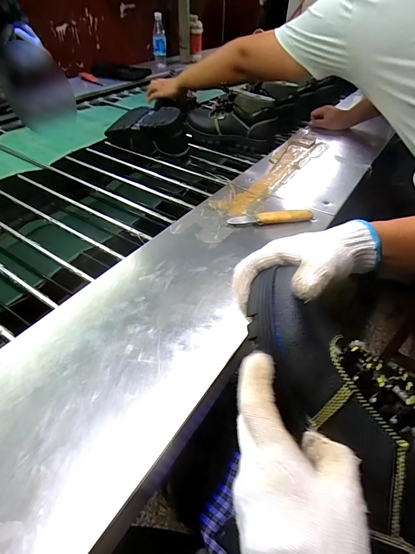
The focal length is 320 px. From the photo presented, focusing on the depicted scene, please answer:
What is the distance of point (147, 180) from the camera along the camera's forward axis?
81.2 centimetres

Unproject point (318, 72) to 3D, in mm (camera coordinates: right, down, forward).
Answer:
(247, -453, 706)

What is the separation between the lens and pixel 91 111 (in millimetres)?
1135

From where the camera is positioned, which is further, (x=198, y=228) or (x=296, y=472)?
(x=198, y=228)

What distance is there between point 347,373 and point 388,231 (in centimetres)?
17.7

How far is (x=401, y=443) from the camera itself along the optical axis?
0.241 meters

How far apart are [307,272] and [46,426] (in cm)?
29.7

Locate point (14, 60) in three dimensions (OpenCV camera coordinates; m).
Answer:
(-0.728, -0.817, 1.199)

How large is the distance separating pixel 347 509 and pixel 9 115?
50.09 inches

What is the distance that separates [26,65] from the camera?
1213mm

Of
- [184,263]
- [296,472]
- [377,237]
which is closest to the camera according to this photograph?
[296,472]

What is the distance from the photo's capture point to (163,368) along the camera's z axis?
0.368 metres

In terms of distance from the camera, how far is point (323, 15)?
625mm

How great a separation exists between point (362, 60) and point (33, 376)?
782 millimetres

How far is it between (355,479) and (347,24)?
743 mm

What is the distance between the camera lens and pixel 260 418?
227 millimetres

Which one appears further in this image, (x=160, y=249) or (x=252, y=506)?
(x=160, y=249)

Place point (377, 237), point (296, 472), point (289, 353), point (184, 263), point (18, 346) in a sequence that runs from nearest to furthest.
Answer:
point (296, 472)
point (289, 353)
point (377, 237)
point (18, 346)
point (184, 263)

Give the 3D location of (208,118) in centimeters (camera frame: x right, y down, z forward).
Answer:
(0.4, -47.0, 94.4)

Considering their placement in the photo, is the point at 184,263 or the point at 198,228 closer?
the point at 184,263

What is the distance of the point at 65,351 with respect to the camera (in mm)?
383

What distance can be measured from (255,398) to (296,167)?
672 millimetres

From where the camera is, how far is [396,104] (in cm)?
62.3
